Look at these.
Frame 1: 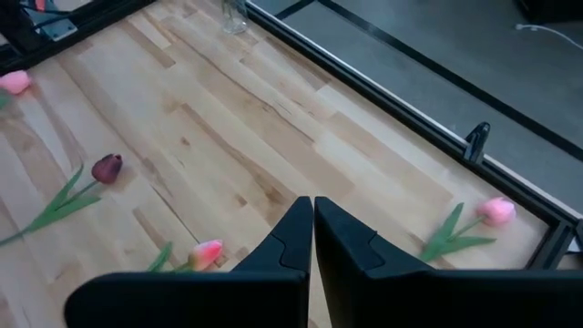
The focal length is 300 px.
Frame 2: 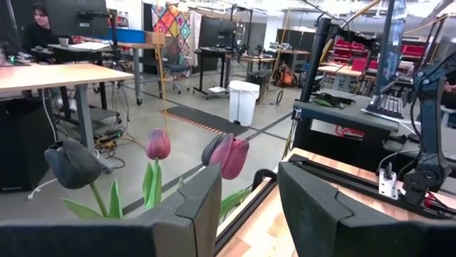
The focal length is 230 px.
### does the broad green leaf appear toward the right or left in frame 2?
Left.

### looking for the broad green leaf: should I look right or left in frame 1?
Right.

